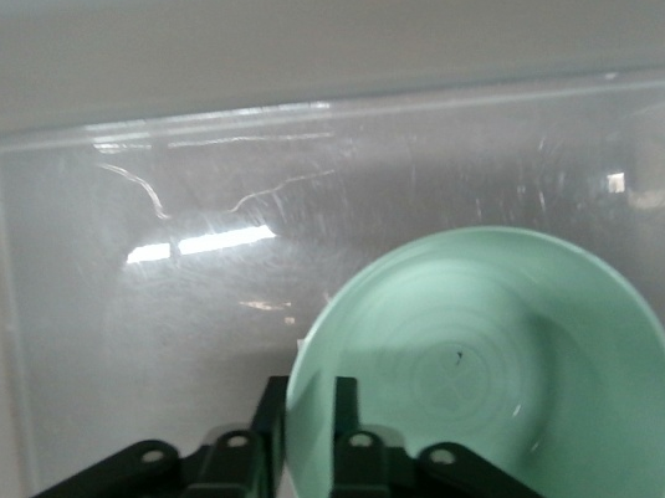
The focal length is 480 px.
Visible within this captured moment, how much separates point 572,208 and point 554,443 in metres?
0.087

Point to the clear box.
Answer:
[100, 298]

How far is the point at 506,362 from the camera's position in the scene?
0.180 meters

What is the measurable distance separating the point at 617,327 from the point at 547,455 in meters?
0.054

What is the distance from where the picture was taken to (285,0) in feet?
0.613

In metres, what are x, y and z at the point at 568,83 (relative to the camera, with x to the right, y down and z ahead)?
(0.090, -0.063, 0.180)

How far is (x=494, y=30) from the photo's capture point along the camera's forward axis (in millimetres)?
181

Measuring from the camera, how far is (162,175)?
7.56 inches

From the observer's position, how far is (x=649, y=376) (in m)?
0.143

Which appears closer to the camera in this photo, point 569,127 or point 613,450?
point 613,450

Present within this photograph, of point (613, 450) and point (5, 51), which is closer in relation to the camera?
point (613, 450)

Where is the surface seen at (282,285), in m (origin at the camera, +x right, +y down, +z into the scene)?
(-0.020, 0.014, 0.193)

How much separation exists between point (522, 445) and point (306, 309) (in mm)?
96

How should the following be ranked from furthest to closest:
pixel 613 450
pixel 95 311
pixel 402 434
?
pixel 95 311, pixel 402 434, pixel 613 450

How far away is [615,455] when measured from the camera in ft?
0.484

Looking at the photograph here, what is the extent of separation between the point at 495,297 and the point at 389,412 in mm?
59

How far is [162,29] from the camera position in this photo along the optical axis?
189mm

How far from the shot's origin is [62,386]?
20.0 centimetres
